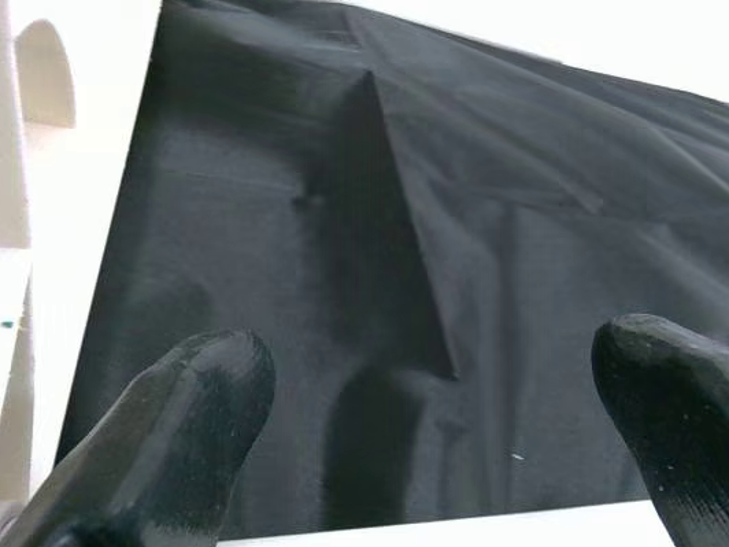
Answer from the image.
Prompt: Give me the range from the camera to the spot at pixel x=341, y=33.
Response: 19.1 inches

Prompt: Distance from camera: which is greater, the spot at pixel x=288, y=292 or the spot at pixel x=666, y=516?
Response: The spot at pixel x=288, y=292

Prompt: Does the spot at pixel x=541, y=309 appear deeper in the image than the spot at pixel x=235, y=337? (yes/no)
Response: Yes

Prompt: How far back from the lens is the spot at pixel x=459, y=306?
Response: 10.8 inches

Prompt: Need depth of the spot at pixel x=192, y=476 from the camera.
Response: 2.8 inches

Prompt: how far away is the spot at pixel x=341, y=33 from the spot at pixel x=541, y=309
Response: 12.6 inches

